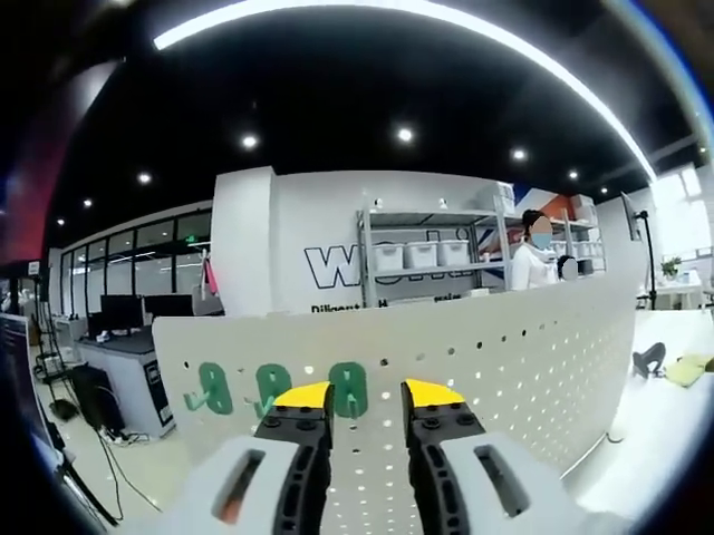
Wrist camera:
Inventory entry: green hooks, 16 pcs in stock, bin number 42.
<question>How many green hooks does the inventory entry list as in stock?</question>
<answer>The entry lists 16 pcs of green hooks in stock.</answer>
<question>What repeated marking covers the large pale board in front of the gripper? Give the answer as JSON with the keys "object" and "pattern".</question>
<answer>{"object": "board", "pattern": "rows of small round holes"}</answer>
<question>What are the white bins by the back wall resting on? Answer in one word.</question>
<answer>Shelf</answer>
<question>Tell me the distance from the viewpoint to the surface at (338,274). Answer in cm. Return JSON.</question>
<answer>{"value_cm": 257.5}</answer>
<question>I want to know how far the surface at (509,411) is from the camera. Answer in cm. Return JSON.</question>
<answer>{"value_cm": 16.4}</answer>
<question>Please report the distance between the lens and the green hook at (347,389). Answer in cm. Return JSON.</question>
<answer>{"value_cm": 15.0}</answer>
<question>Please report the distance between the lens and the white perforated mounting plate at (491,358). Answer in cm. Return JSON.</question>
<answer>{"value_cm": 16.4}</answer>
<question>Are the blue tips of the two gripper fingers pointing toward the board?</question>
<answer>The tips of the gripper fingers are yellow, not blue, and they do point toward the board.</answer>
